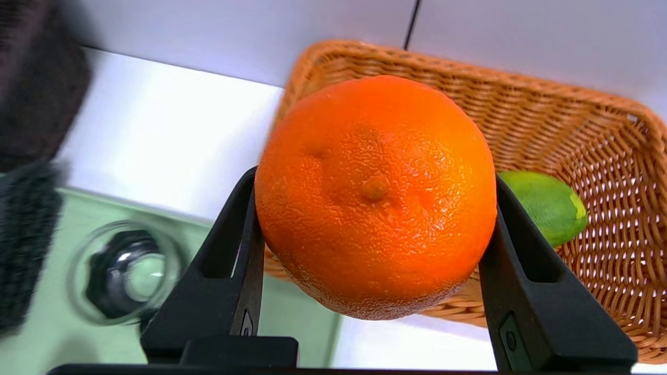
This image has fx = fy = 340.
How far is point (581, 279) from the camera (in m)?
0.278
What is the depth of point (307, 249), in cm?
8.8
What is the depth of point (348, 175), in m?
0.085
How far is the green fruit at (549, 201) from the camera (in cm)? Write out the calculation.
Real span: about 5.8 cm
Endpoints: (527, 171), (575, 235)
Span in pixels = sqrt((575 - 527)^2 + (235 - 171)^2) = 80 px
Depth = focal length * real span / span in pixels = 340 * 5.8 / 80 = 24.6 cm
